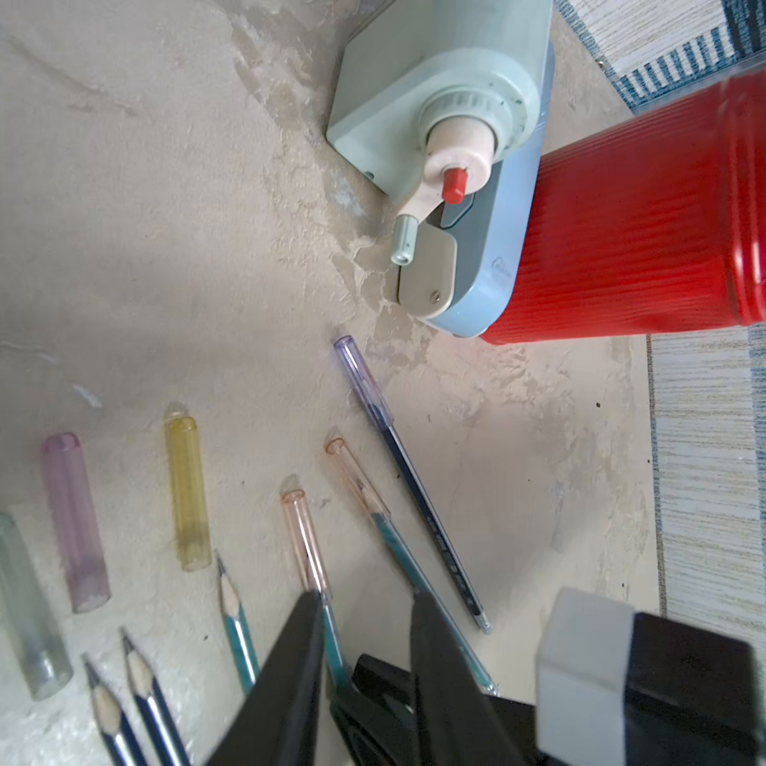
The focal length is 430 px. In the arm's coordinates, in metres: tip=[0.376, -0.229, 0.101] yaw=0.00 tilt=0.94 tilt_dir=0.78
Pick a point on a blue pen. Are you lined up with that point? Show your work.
Blue pen: at (355, 368)
Going straight down, the gripper lands at: (213, 547)
Gap right in the image ≈ 0.062 m
Gap up in the image ≈ 0.065 m
Image right, in the arm's axes = (cos(yaw), sin(yaw)) = (cos(0.00), sin(0.00)) = (1.000, 0.000)
Image up, in the arm's axes = (-sin(yaw), cos(yaw)) = (0.000, 1.000)
Move = gap right × image right + gap up × image up = 0.062 × (1.000, 0.000) + 0.065 × (0.000, 1.000) = (0.062, 0.065) m
Goal = tip + move = (0.376, -0.229) + (0.062, 0.065) = (0.438, -0.164) m
Length of the move = √(0.062² + 0.065²) = 0.090 m
Lined up (within 0.02 m)? 0.090 ≥ 0.02, so no
